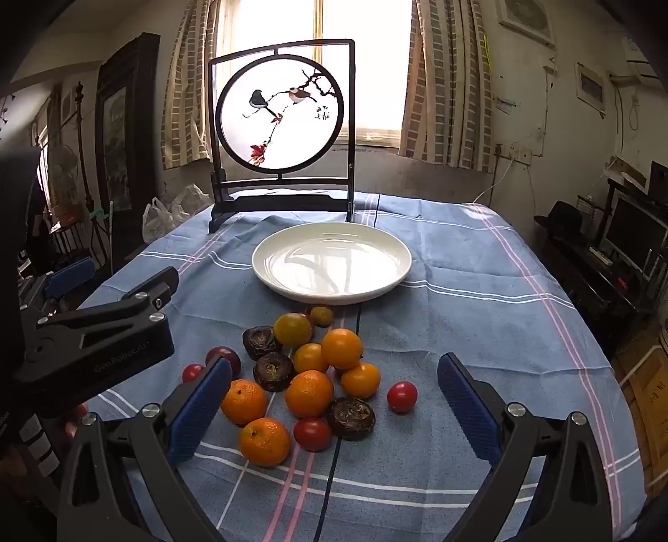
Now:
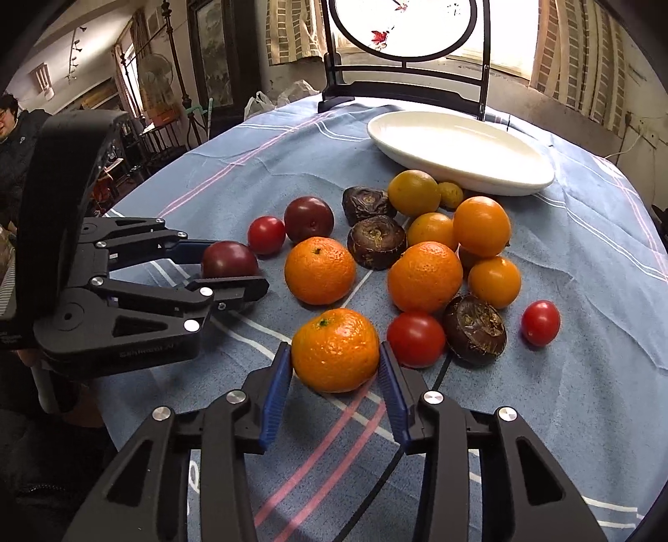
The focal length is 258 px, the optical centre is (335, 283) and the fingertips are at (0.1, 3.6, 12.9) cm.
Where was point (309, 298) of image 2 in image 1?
[242, 421]
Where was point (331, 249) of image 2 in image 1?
[246, 386]
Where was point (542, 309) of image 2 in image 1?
[400, 388]
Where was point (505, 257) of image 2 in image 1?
[369, 357]
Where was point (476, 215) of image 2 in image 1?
[335, 344]
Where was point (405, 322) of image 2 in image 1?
[302, 425]
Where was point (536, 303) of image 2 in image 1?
[395, 385]
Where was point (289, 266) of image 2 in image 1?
[225, 405]
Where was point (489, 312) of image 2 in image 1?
[357, 405]
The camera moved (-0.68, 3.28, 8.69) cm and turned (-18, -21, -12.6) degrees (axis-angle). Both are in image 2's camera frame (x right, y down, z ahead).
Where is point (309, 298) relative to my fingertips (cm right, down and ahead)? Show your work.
Same point in image 1: (242, 421)
Lens distortion: too large to triangulate
Depth ≈ 15.1 cm
Right of the camera = (x − centre x) × depth ÷ focal length = (309 − 335) × 15.1 ÷ 258 = -1.5 cm
Down from the camera = (y − centre y) × depth ÷ focal length = (298 − 283) × 15.1 ÷ 258 = 0.9 cm
Offset = (right, down, depth) − fingertips = (-1.5, 0.9, 15.1) − (0.1, 3.6, 12.9) = (-1.6, -2.7, 2.2) cm
If I closed now, would that point be between the fingertips? no
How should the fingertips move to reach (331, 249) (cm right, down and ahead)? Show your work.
Same point in image 1: (246, 386)
Lens distortion: too large to triangulate
Depth ≈ 15.2 cm
Right of the camera = (x − centre x) × depth ÷ focal length = (331 − 335) × 15.2 ÷ 258 = -0.2 cm
Down from the camera = (y − centre y) × depth ÷ focal length = (249 − 283) × 15.2 ÷ 258 = -2.0 cm
Offset = (right, down, depth) − fingertips = (-0.2, -2.0, 15.2) − (0.1, 3.6, 12.9) = (-0.3, -5.6, 2.3) cm
If I closed now, would that point be between the fingertips? no
